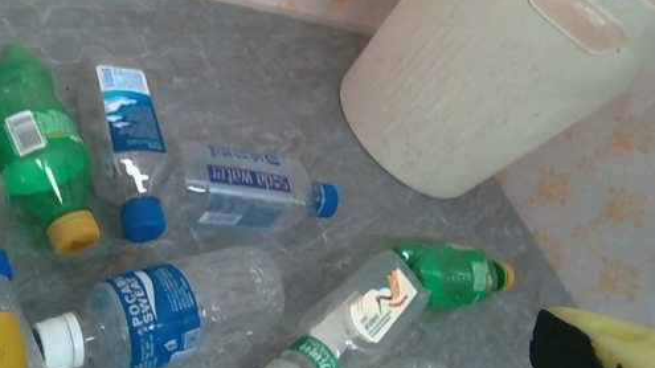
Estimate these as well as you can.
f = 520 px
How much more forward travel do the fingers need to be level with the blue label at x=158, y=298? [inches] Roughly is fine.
Something like 7 in.

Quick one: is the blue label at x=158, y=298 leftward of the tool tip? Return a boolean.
true

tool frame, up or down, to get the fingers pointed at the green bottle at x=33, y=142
In the gripper frame, the vertical direction toward the green bottle at x=33, y=142 is down.

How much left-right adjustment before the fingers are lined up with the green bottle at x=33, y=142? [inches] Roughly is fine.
It's 6 in to the left.

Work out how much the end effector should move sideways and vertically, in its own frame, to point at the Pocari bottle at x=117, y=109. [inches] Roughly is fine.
The gripper should go 5 in to the left and 3 in down.

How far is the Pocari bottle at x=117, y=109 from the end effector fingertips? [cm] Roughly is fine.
Distance is 33 cm.

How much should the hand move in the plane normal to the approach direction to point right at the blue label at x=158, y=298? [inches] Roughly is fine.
The in-plane displacement from the gripper axis to the blue label at x=158, y=298 amounts to 3 in to the left and 6 in down.

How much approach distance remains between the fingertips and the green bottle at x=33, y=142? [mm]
About 233 mm along the axis.

